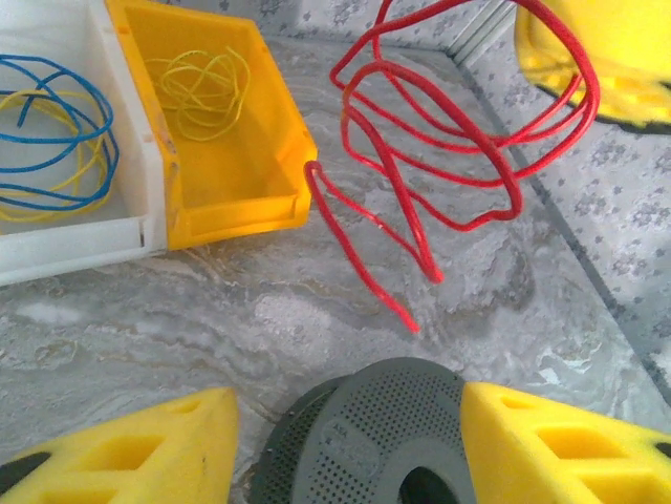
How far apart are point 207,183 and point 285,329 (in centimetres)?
14.2

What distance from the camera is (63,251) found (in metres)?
0.242

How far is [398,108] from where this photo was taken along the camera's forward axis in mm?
569

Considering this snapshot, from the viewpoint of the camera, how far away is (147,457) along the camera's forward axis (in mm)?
73

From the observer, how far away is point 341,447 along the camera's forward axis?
0.815ft

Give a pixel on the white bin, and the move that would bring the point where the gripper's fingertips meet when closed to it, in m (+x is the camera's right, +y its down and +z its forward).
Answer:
(73,236), offset (-0.161, -0.044, 0.151)

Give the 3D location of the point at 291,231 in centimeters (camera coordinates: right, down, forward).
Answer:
(-4.5, -2.0, 38.4)

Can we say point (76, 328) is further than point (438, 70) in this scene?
No

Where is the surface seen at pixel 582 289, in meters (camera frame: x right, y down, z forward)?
(0.369, 0.056, 0.623)

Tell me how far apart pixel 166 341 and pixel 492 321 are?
1.166ft

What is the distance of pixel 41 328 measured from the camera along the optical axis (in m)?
0.252

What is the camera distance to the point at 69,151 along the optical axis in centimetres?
26.1

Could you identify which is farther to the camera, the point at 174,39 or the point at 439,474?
the point at 174,39

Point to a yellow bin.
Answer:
[262,194]

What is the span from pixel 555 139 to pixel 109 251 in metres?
0.715

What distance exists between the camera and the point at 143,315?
0.286m

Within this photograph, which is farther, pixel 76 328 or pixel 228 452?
pixel 76 328

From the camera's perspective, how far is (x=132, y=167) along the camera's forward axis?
26.9 centimetres

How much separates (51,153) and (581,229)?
75.9 cm
